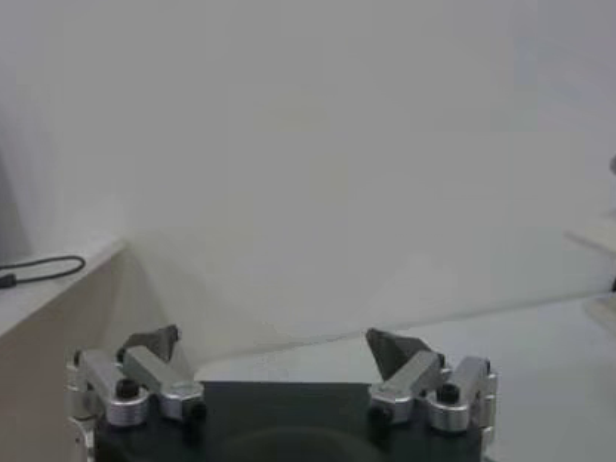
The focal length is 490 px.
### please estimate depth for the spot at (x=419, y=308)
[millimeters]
~665 mm.

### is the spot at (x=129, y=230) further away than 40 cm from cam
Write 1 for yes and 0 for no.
1

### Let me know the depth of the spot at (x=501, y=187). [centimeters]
~63.2 cm.

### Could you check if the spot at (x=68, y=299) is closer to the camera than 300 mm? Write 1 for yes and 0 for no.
0

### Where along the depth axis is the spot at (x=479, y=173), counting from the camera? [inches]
~24.8 in.

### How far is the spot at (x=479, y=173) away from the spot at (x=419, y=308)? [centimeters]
~18.8 cm.

